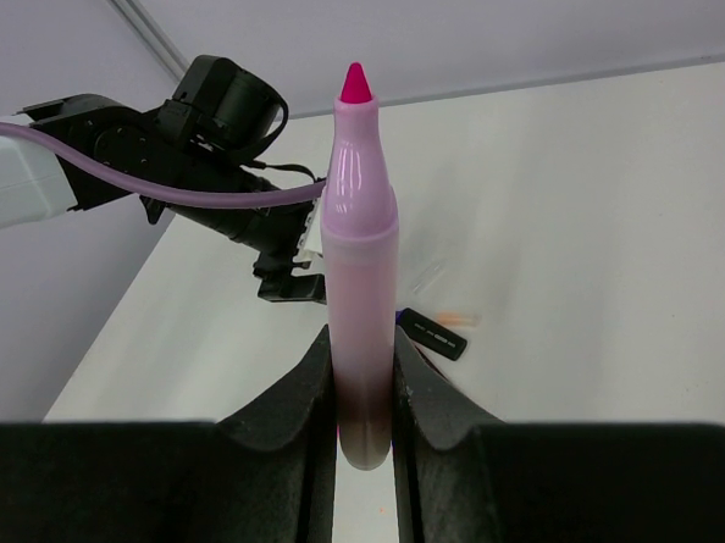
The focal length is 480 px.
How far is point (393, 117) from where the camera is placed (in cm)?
71.7

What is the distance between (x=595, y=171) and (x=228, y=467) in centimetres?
54.2

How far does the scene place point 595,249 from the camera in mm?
449

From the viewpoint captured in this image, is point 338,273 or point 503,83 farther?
point 503,83

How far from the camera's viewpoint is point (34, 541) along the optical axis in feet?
0.099

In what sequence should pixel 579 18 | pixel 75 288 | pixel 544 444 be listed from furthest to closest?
pixel 75 288, pixel 579 18, pixel 544 444

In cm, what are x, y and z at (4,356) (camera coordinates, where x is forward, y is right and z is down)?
(68.8, -51.7, 12.3)

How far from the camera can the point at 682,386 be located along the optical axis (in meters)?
0.354

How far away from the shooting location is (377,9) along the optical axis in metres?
0.642

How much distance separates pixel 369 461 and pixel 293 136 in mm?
755

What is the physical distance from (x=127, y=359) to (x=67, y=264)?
209mm

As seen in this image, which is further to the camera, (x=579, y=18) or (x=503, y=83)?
(x=503, y=83)

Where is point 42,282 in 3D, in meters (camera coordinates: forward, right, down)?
(0.722, -0.486, 0.017)

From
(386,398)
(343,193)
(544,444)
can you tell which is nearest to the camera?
(544,444)

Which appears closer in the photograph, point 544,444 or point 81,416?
point 544,444

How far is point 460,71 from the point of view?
2.228ft

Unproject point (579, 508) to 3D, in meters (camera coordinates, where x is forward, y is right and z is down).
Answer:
(0.031, 0.014, 0.015)

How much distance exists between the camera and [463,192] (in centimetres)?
56.7

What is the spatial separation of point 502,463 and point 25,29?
88.7cm

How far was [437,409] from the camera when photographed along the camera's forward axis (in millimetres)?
84

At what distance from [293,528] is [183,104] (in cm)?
34.5

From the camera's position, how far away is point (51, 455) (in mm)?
34

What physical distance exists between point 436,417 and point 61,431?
5.8cm
